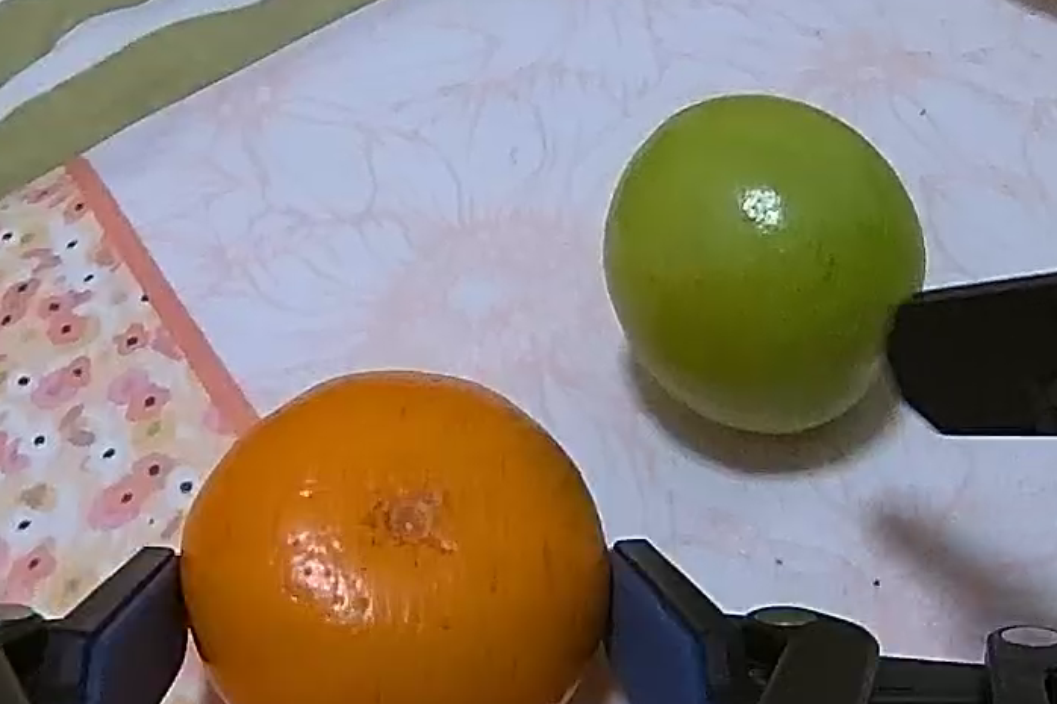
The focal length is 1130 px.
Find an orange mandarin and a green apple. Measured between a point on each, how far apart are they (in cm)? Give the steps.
Orange mandarin: at (397, 574), depth ≈ 12.9 cm
Green apple: at (765, 264), depth ≈ 15.7 cm
Gap across the image ≈ 6.5 cm
Depth gap = 15.7 − 12.9 = 2.8 cm
Distance = √(gap across the image² + depth gap²) = √(6.5² + 2.8²) = 7.1 cm
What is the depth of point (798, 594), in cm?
16.4
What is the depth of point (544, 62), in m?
0.26
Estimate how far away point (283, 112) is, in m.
0.27
